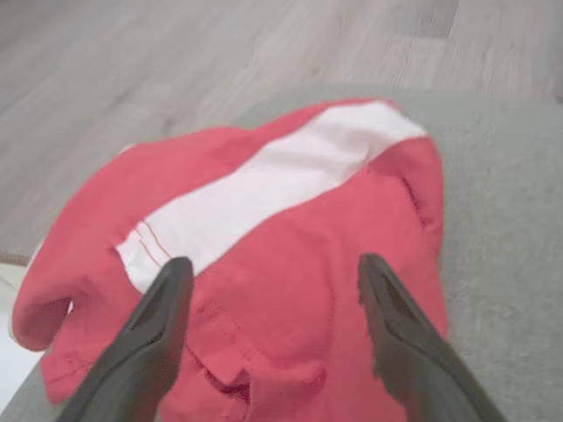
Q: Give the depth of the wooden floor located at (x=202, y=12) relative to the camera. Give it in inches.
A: about 50.8in
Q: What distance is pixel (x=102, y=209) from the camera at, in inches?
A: about 8.8in
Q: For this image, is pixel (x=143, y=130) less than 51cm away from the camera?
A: no
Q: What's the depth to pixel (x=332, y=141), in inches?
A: about 8.3in
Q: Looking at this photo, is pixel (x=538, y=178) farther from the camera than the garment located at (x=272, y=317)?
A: yes
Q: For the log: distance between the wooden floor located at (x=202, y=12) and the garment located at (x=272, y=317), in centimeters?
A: about 131.9cm
